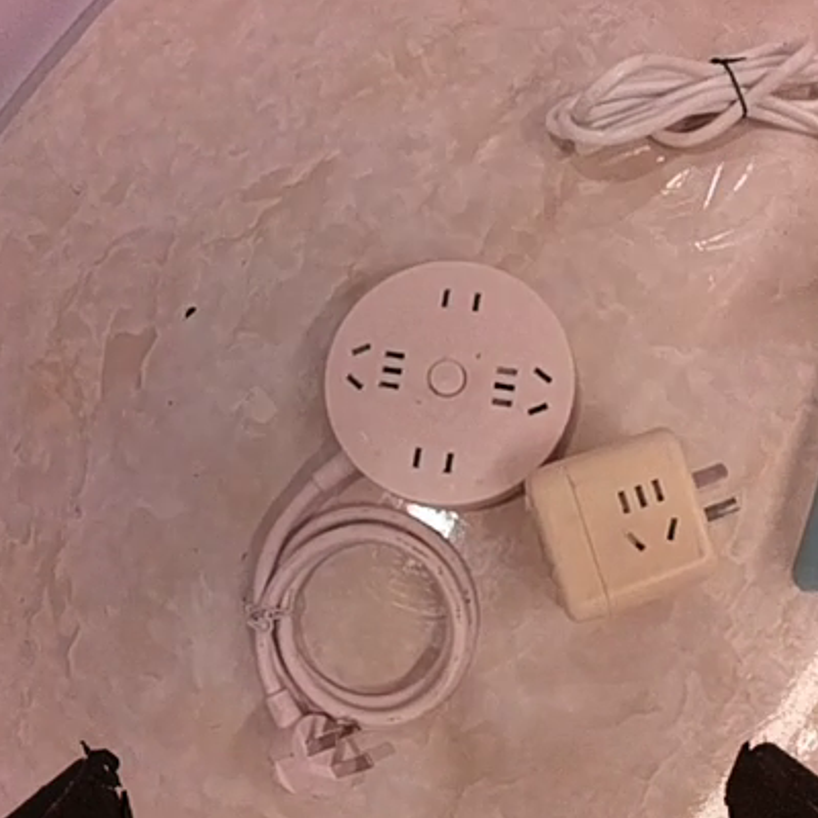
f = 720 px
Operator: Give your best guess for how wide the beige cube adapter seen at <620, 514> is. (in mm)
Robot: around 57 mm
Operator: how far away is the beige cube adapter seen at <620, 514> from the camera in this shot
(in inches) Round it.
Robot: around 9 in
